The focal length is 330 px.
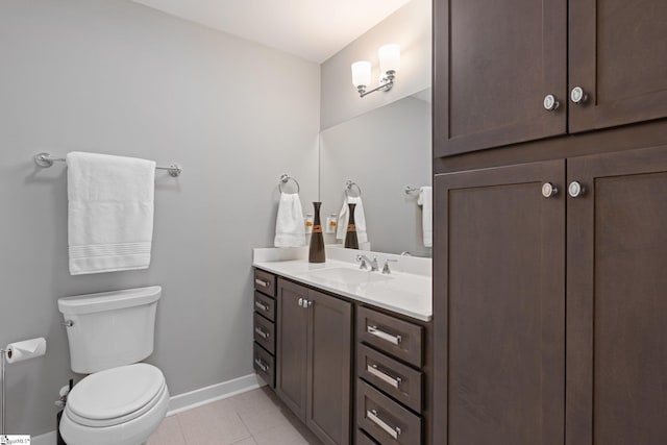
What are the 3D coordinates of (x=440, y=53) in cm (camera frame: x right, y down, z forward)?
(34, -53, 105)

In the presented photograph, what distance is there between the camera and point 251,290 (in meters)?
2.31

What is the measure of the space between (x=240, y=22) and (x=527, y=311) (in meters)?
2.21

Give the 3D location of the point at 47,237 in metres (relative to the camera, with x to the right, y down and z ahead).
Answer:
(-1.43, 0.07, 1.67)

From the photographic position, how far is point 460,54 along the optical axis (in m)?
1.00

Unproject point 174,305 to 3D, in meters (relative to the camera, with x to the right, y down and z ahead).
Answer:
(-0.97, 0.51, 2.03)

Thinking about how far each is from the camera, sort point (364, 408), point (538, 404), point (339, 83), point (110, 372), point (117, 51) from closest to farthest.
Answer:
point (538, 404) < point (364, 408) < point (110, 372) < point (117, 51) < point (339, 83)

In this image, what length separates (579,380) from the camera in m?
0.75

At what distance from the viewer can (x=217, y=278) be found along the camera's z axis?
2176 mm

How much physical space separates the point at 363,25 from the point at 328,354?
1.98m

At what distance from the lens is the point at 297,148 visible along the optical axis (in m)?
2.54

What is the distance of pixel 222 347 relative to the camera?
2201mm

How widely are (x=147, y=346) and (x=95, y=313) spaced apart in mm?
325

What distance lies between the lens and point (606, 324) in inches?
28.3

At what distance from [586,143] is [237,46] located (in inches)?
85.4

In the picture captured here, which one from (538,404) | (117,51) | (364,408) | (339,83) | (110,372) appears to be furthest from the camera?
(339,83)

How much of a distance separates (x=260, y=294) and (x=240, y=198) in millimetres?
661

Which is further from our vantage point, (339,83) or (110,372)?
(339,83)

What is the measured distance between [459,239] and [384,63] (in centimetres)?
138

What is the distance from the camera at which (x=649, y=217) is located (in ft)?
2.17

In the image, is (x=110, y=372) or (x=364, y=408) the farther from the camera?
(x=110, y=372)

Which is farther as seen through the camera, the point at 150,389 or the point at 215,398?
the point at 215,398

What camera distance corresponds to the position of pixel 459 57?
100cm
